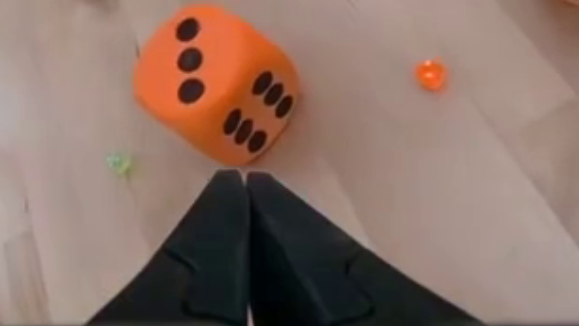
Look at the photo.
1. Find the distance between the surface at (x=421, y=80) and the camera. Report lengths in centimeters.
It's roughly 39.3 cm from the lens.
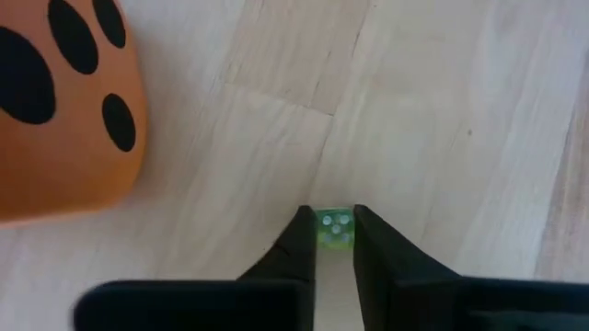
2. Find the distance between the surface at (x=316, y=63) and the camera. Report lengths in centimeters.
It's roughly 10.0 cm from the lens.
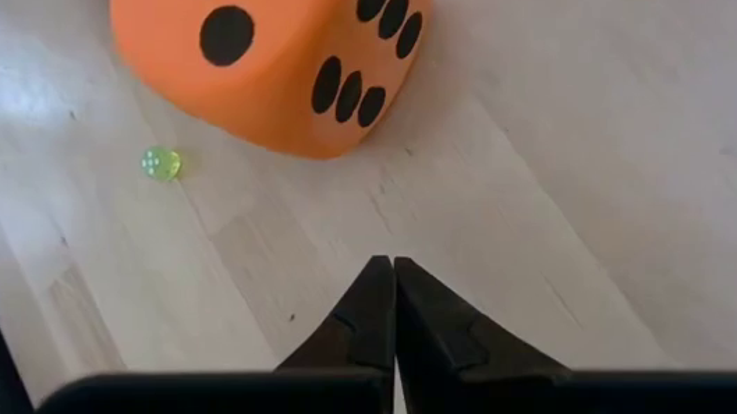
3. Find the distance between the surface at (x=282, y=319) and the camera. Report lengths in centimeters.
It's roughly 20.9 cm from the lens.
